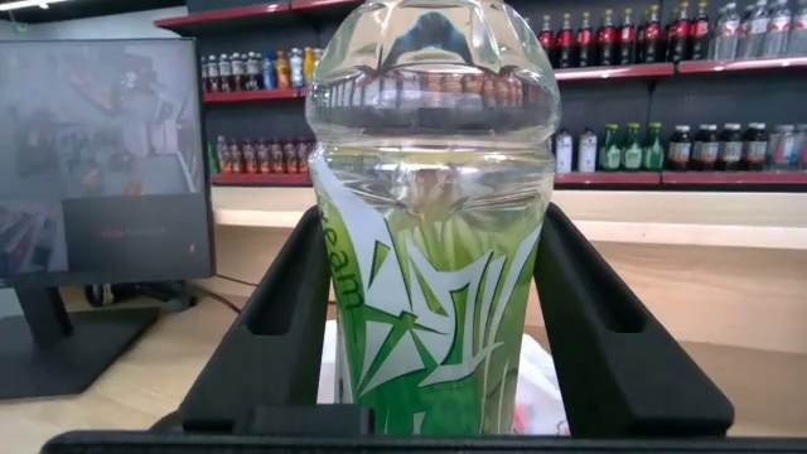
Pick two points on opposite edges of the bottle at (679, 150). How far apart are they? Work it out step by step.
True size ~ 18.0 cm
Edges: (677, 169), (683, 125)
Size in pixels = sqrt((683 - 677)**2 + (169 - 125)**2) = 44 px
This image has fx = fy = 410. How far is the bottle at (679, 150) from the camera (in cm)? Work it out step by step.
Depth = focal length * true size / size in pixels = 410 * 18.0 / 44 = 167.7 cm
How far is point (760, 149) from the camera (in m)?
1.587
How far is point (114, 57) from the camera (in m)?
0.476
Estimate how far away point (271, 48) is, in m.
2.118
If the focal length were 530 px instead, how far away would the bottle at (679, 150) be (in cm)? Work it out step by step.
Depth = focal length * true size / size in pixels = 530 * 18.0 / 44 = 216.8 cm
